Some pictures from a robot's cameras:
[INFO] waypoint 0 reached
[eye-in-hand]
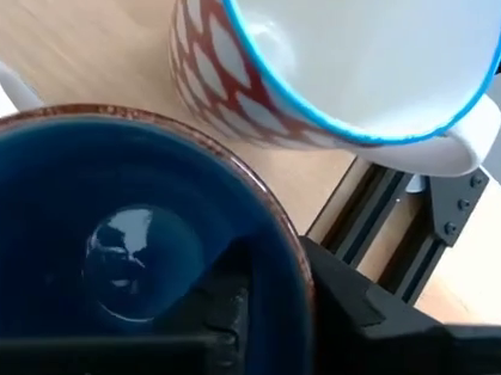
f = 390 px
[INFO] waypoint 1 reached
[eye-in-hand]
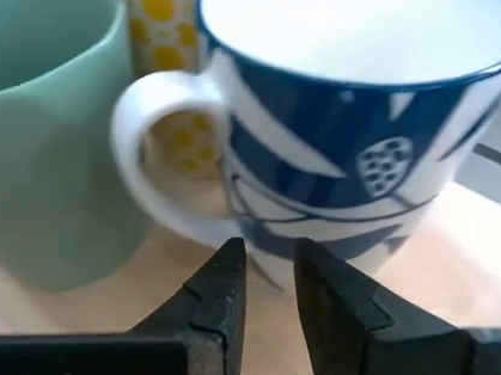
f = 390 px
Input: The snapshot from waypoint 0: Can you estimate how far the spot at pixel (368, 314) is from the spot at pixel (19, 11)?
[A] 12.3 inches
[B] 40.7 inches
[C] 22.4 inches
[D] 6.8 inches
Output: [D] 6.8 inches
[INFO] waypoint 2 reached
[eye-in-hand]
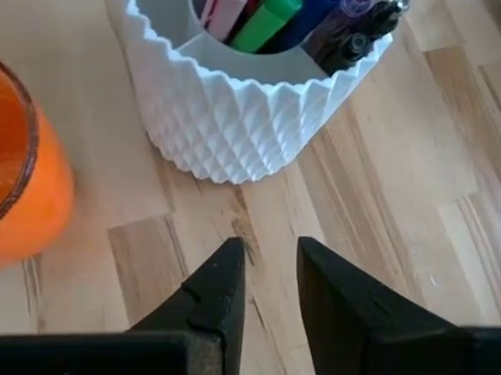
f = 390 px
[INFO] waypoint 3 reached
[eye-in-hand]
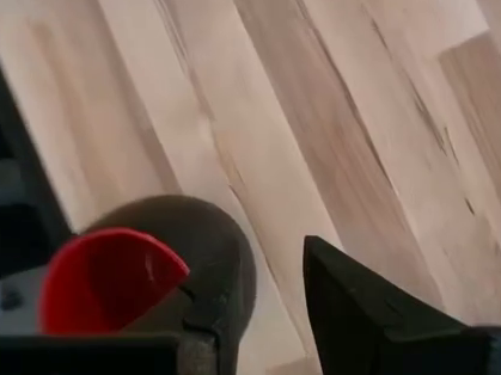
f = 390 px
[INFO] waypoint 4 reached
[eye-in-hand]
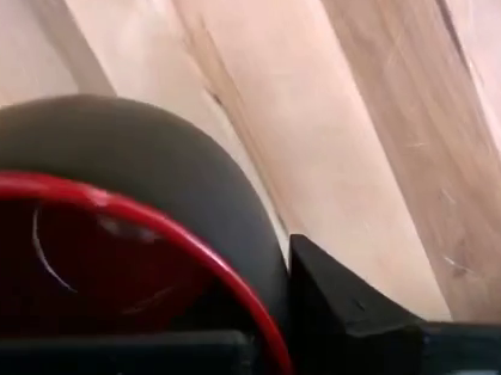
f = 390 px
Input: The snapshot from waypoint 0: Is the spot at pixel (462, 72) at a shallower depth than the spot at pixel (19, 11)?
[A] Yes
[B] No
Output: [A] Yes
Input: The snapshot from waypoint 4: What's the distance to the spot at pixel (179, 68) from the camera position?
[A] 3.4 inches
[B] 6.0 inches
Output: [B] 6.0 inches
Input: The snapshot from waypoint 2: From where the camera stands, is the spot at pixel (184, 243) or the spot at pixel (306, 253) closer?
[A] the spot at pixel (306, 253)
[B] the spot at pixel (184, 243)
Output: [A] the spot at pixel (306, 253)
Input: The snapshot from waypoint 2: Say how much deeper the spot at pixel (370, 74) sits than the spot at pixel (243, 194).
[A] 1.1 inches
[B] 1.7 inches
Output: [B] 1.7 inches
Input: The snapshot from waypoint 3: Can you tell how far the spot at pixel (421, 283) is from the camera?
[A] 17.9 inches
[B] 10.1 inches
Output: [B] 10.1 inches
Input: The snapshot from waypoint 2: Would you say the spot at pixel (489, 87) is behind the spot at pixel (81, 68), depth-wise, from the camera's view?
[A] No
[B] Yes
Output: [B] Yes
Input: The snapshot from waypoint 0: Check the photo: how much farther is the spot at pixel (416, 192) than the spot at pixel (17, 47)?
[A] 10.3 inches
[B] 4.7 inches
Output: [B] 4.7 inches
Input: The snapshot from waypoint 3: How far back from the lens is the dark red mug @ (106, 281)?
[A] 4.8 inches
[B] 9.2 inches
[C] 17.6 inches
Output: [B] 9.2 inches
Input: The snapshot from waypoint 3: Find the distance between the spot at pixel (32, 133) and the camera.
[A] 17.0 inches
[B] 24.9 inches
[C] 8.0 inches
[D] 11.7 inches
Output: [D] 11.7 inches
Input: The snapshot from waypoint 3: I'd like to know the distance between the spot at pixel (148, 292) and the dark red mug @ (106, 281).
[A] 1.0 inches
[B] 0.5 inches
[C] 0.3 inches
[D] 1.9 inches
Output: [D] 1.9 inches
